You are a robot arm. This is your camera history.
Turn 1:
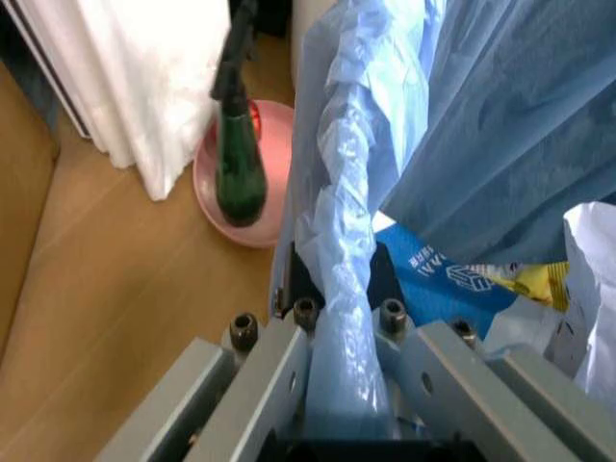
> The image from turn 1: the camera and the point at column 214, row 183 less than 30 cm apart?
Nope
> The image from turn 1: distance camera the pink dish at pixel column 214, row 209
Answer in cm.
Roughly 47.7 cm
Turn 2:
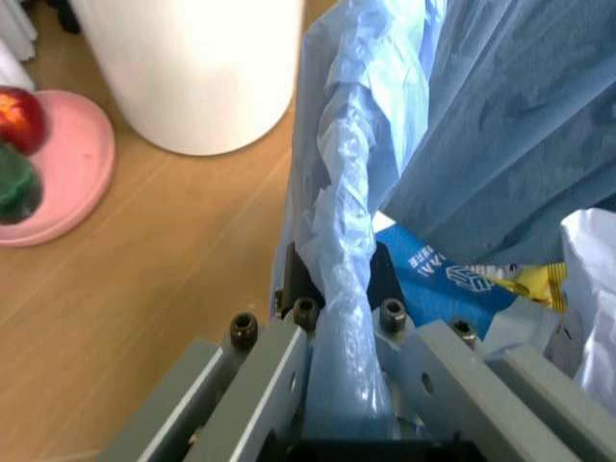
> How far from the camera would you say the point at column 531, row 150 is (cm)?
Roughly 18.8 cm
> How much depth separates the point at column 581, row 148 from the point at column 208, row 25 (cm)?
Roughly 19.2 cm
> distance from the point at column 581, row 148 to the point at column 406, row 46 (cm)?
Roughly 13.5 cm
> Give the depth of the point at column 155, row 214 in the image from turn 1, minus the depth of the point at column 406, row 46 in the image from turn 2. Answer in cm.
36.8 cm
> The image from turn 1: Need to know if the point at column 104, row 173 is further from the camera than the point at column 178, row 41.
Yep
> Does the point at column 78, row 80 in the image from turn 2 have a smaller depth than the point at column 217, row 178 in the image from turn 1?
Nope
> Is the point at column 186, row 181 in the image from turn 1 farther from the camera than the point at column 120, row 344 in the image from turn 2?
Yep
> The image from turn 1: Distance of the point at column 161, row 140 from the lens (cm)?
Roughly 45.1 cm
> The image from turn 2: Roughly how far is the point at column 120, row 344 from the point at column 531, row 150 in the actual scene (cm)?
Roughly 47.3 cm
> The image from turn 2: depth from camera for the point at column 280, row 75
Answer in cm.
Roughly 46.0 cm
